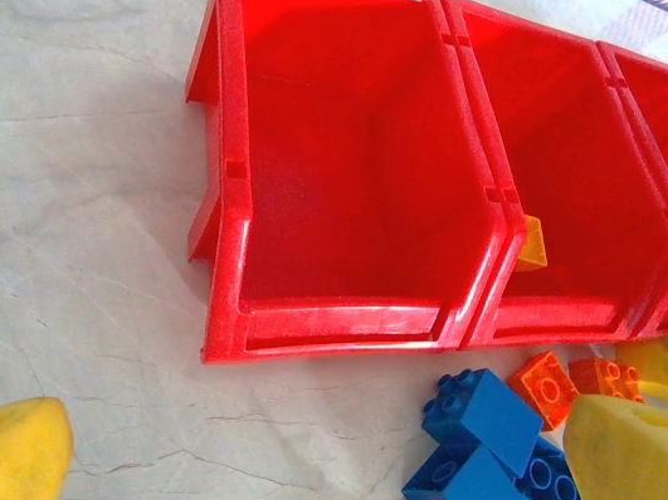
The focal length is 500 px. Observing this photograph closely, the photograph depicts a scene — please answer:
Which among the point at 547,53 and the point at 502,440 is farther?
the point at 547,53

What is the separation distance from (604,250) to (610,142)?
0.205 feet

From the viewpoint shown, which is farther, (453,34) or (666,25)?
(666,25)

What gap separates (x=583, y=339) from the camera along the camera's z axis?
0.883ft

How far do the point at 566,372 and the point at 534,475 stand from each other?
8.3 centimetres

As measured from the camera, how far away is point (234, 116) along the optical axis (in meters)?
0.174

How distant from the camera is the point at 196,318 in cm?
21.9

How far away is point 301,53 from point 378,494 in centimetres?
23.0

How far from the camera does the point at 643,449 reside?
2.98 inches

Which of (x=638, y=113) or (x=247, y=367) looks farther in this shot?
(x=638, y=113)

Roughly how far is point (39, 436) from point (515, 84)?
0.328 m

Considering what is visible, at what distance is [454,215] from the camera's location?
226 mm

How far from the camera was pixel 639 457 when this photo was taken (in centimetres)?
7.7

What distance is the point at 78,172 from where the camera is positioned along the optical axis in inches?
8.67

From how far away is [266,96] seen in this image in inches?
11.10

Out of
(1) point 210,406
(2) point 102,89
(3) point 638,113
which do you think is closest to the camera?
(1) point 210,406

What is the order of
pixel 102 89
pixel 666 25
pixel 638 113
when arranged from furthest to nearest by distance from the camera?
pixel 666 25
pixel 638 113
pixel 102 89

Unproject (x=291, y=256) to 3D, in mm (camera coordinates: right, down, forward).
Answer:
(-22, 3, 250)

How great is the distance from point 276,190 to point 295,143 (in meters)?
0.034

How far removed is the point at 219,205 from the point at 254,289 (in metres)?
0.077

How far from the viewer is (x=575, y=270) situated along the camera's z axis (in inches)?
12.12

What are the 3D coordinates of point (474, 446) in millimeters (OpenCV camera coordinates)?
(62, 88, 224)

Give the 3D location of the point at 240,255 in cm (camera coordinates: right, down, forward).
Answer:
(-3.2, 0.2, 16.6)
